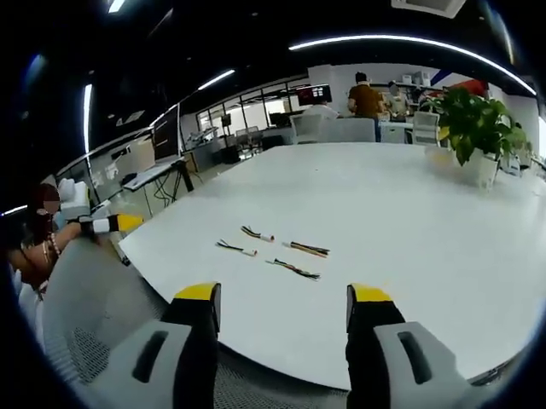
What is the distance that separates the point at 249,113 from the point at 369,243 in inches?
240.79

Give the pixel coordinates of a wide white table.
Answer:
(409, 196)

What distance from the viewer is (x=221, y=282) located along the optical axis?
10.09 inches

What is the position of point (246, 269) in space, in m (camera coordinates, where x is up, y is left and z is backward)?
(-0.099, 0.054, -0.274)

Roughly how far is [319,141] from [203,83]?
468.4cm

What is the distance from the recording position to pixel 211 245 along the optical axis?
34.8 centimetres

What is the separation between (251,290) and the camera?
0.775 feet

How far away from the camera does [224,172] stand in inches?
35.18

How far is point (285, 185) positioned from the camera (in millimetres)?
568

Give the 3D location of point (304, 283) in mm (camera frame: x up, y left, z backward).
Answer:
(-104, -34, -232)

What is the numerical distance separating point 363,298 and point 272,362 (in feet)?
0.44

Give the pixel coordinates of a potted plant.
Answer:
[474, 128]

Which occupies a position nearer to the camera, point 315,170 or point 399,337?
point 399,337

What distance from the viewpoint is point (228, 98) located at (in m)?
5.13

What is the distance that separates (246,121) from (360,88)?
4.36m

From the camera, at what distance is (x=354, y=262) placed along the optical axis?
24.5 centimetres

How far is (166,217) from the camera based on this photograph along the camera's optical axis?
52.8 centimetres

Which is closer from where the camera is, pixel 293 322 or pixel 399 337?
pixel 399 337

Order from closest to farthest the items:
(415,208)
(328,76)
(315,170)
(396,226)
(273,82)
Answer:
(396,226) → (415,208) → (315,170) → (328,76) → (273,82)
